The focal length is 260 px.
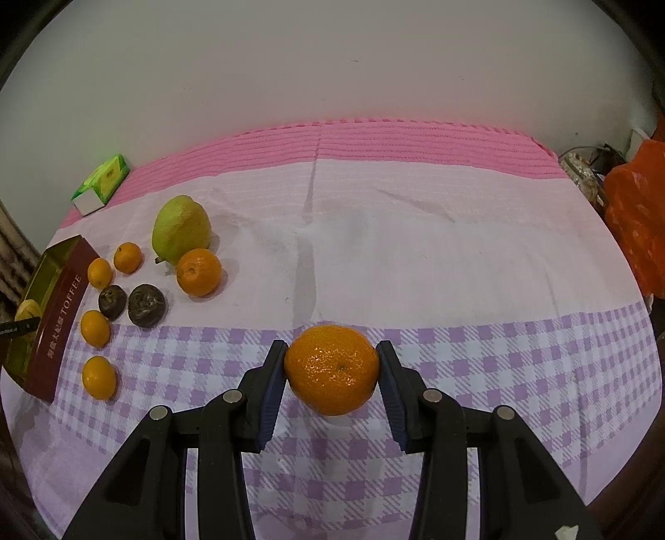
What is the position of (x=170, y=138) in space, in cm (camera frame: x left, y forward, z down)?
(33.1, 39.1, -29.5)

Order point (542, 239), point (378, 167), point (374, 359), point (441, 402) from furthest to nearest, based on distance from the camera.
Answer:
point (378, 167)
point (542, 239)
point (374, 359)
point (441, 402)

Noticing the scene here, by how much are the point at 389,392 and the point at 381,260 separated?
142 millimetres

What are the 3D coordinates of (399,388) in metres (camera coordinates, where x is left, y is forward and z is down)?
(-0.024, 0.081, 0.037)

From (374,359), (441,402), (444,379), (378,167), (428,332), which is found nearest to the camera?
(441,402)

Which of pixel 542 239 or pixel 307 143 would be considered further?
pixel 307 143

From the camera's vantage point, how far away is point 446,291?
195mm

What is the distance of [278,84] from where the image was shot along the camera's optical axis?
33.9 cm

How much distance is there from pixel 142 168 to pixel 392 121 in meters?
0.536

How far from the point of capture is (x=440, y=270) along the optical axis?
20.7 cm

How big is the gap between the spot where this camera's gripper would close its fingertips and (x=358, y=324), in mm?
54

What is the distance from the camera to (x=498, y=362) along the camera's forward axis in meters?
0.156

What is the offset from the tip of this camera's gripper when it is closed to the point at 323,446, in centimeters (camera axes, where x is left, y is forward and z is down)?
(0.5, 0.1, 6.2)

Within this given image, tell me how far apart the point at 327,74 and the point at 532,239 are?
15.60 inches

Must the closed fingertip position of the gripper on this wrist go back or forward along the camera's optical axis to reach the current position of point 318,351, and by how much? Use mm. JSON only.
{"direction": "back", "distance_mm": 30}

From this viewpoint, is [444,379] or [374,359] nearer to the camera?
[374,359]

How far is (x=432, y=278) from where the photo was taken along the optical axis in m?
0.203

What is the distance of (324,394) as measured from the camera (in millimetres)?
93

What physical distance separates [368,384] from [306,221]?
0.188 meters

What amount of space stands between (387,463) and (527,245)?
0.825ft

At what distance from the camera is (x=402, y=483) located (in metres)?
0.117

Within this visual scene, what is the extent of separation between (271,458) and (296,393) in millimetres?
78

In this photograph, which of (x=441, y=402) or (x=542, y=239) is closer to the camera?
(x=441, y=402)

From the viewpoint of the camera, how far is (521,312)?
176 millimetres

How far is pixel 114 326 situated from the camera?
0.196 meters

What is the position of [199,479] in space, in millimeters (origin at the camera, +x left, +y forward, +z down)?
(31, 42, 47)

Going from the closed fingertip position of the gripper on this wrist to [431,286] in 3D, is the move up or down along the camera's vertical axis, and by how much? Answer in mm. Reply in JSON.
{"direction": "up", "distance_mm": 32}
